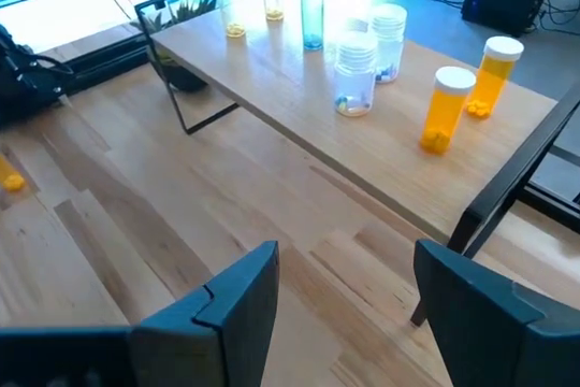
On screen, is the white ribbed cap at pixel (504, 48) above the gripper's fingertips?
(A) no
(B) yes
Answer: B
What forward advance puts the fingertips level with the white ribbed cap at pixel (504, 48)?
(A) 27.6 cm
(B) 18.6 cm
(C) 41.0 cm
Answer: B
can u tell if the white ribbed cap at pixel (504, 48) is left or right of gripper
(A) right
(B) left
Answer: A
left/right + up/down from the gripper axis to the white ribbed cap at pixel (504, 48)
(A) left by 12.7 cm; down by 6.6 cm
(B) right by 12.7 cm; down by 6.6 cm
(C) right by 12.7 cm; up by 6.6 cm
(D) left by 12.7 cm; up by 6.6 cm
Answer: C
